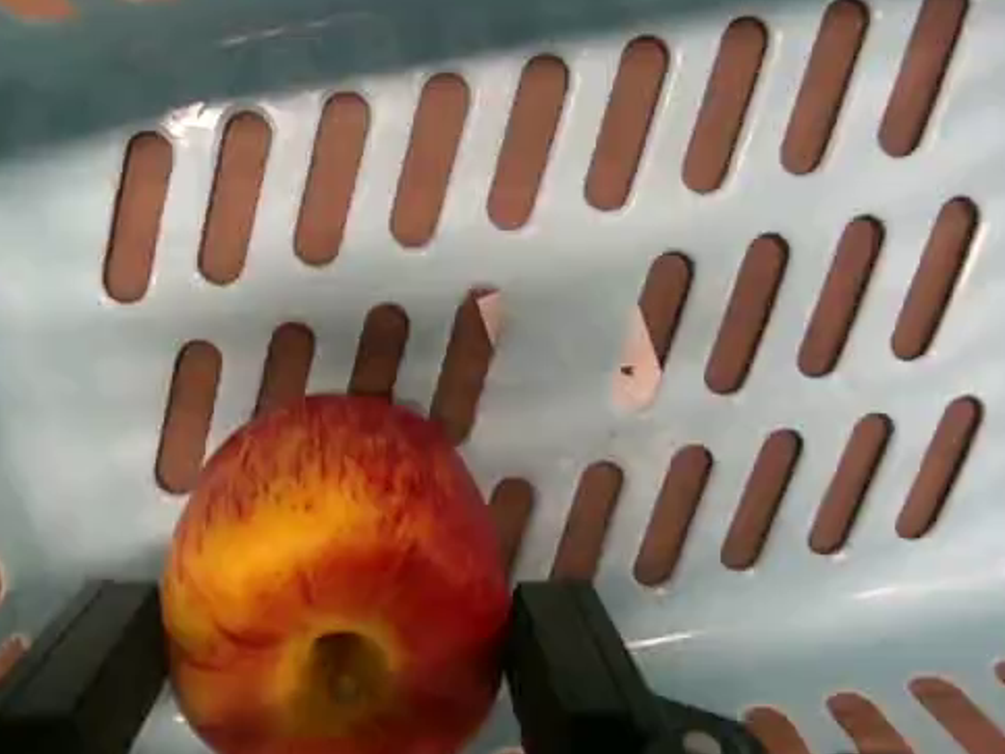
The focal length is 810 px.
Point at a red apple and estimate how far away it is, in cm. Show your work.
Location: (335, 588)
Opposite edges: (163, 595), (507, 595)
Size in pixels = 507 − 163 = 344 px
True size ≈ 5.8 cm
Depth = focal length × true size ÷ size in pixels = 810 × 5.8 ÷ 344 = 13.7 cm
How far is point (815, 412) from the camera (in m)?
0.189
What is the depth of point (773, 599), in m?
0.200
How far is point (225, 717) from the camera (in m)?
0.133
